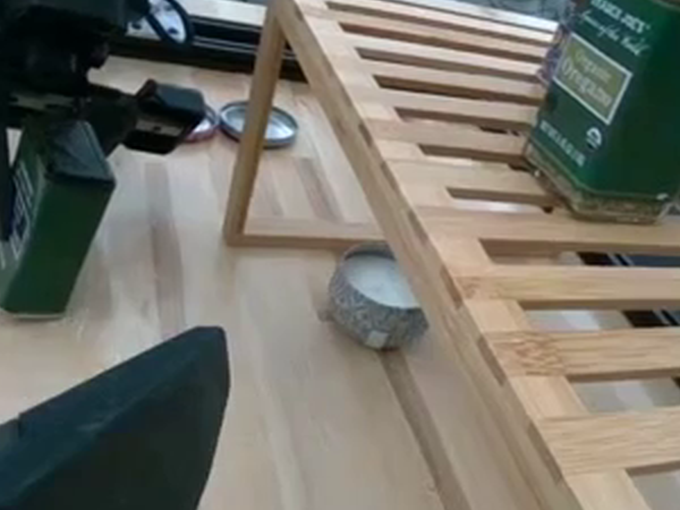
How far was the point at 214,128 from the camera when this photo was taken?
0.571 metres

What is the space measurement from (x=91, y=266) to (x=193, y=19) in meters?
0.342

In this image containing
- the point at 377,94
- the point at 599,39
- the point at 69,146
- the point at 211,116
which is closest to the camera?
the point at 599,39

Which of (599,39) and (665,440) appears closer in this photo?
(665,440)

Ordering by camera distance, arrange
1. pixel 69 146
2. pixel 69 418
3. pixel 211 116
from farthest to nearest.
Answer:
pixel 211 116, pixel 69 146, pixel 69 418

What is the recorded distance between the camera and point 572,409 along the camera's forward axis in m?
0.163

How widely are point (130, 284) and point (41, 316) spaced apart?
1.97 inches

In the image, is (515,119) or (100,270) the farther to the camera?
(100,270)

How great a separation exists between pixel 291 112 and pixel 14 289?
322 mm

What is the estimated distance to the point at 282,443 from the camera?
13.87 inches

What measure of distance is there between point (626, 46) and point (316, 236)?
29.5 centimetres

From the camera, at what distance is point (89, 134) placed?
0.369m

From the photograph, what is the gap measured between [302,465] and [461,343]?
0.596ft

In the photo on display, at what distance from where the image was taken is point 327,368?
0.400m

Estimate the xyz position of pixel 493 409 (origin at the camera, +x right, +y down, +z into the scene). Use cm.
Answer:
(3.6, 3.6, 17.1)

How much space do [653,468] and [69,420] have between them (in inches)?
4.96

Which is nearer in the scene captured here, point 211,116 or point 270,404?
point 270,404

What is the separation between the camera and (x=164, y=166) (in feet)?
1.689

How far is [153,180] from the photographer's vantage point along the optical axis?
1.636ft

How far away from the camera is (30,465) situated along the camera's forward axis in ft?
0.224

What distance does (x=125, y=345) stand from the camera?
14.88 inches

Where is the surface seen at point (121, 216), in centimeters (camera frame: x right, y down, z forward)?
(-13.0, -2.3, 45.9)

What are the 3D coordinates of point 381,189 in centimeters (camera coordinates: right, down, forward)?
(1.4, -2.1, 23.8)
